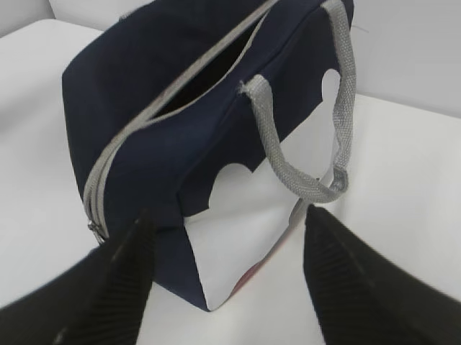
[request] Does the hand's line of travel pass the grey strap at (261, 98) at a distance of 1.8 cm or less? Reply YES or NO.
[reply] NO
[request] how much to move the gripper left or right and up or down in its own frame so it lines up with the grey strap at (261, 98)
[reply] It's 2.0 cm to the right and 2.4 cm up in the gripper's frame.
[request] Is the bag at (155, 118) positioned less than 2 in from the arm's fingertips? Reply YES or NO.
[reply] NO
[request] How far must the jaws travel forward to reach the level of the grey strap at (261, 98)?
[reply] Something like 8.9 cm.
